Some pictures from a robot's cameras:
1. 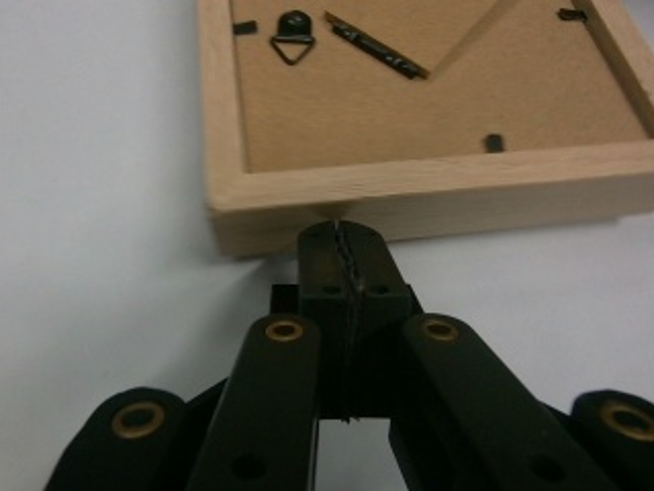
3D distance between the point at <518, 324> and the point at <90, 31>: 168mm
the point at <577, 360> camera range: 118mm
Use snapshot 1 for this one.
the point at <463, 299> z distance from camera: 122mm
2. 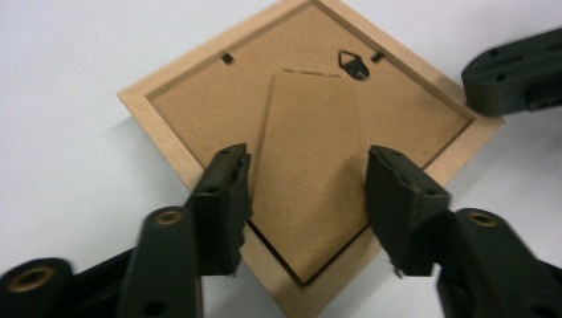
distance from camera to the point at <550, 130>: 156mm
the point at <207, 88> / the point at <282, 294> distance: 93mm
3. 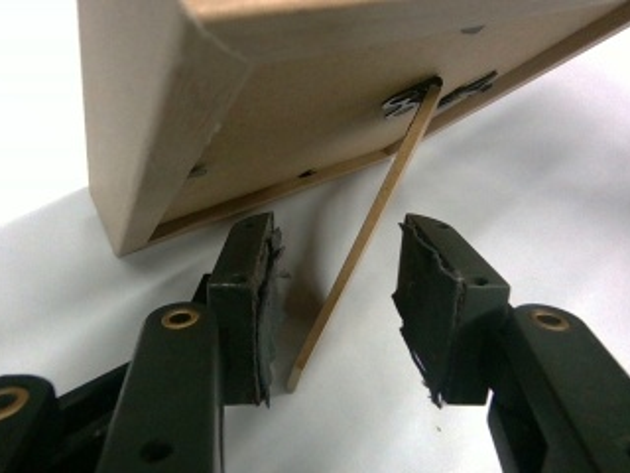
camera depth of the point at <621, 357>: 169mm
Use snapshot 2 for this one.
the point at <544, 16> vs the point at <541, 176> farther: the point at <544, 16>
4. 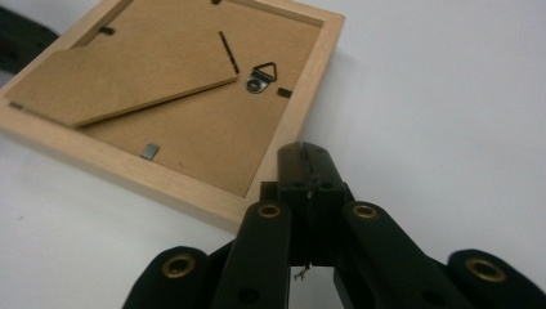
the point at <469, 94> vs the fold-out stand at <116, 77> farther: the point at <469, 94>
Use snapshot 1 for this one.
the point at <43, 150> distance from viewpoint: 127mm
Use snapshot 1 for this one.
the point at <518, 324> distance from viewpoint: 121mm
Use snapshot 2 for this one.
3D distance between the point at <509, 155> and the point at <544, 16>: 119mm
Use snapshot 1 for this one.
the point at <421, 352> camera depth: 64mm
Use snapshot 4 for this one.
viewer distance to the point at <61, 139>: 107mm
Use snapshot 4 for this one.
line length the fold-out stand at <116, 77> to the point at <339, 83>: 115mm
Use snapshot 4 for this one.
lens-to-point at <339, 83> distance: 162mm
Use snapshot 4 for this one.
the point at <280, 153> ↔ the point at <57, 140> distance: 86mm
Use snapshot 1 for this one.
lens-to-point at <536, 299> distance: 124mm
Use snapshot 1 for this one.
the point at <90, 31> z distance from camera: 150mm
